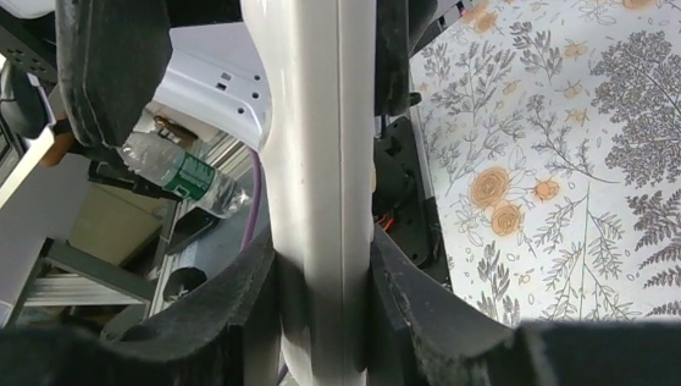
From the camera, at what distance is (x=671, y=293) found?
1.036ft

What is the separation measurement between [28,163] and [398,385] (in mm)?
714

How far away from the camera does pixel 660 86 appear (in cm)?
38.3

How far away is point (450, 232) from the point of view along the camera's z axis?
0.469 meters

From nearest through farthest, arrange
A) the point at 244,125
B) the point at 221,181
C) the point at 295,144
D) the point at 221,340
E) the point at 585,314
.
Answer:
the point at 221,340 < the point at 295,144 < the point at 585,314 < the point at 244,125 < the point at 221,181

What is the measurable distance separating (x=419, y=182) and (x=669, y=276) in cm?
24.4

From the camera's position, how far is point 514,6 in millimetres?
555

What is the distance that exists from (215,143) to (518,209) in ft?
2.295

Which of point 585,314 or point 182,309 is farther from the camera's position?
point 585,314

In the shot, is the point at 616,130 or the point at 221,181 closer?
the point at 616,130

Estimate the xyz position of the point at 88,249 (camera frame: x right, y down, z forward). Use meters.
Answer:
(-1.174, 0.263, 2.429)

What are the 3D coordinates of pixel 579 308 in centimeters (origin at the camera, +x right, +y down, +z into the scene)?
(15.6, 7.5, 35.2)

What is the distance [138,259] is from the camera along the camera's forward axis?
260.5 cm

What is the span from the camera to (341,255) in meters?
0.102

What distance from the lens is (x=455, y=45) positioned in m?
0.605

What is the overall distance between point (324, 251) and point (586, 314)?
0.303 metres

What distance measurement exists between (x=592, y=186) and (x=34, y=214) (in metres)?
2.213

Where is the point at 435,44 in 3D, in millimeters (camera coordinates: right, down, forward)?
(115, -181, 637)

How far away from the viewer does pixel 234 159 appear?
0.922 metres

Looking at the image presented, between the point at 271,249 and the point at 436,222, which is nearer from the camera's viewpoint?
the point at 271,249

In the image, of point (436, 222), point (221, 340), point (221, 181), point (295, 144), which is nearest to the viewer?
point (221, 340)

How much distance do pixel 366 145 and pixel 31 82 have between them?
652mm

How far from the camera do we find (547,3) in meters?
0.518
